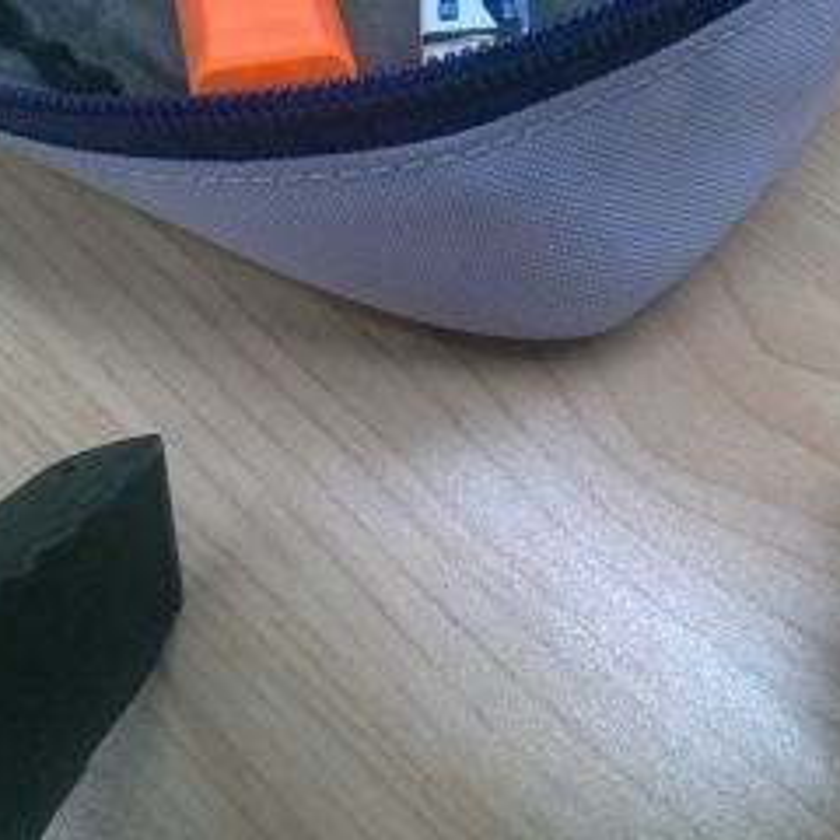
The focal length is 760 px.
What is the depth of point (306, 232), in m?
0.092
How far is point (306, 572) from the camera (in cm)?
9.8
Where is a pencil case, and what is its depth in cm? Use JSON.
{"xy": [491, 187], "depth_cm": 8.5}
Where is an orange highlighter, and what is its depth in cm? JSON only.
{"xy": [253, 43], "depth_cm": 10.6}
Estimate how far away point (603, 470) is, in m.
0.104
